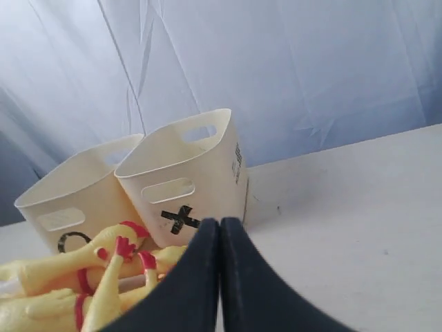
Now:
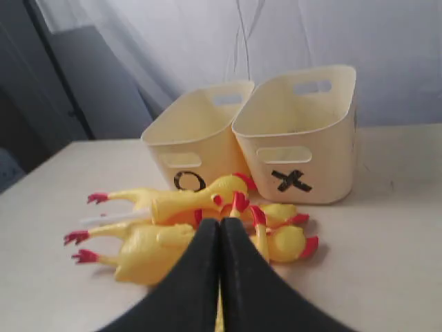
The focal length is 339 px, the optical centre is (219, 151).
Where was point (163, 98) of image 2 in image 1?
hidden
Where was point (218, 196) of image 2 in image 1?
[103, 249]
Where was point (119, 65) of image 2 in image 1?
[9, 144]
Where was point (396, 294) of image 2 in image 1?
hidden
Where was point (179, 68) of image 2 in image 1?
[73, 136]
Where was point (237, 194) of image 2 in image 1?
[120, 238]
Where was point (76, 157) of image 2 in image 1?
out of view
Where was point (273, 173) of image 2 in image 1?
[163, 213]
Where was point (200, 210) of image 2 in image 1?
[84, 270]
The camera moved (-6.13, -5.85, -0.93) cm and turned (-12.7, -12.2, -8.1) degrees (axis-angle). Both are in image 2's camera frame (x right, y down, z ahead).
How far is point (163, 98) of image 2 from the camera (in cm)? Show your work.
Match in image 1: hidden, so can't triangulate
Estimated depth ≈ 123.3 cm
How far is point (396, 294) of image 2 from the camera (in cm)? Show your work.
Match in image 1: hidden, so can't triangulate
Estimated depth ≈ 38.1 cm
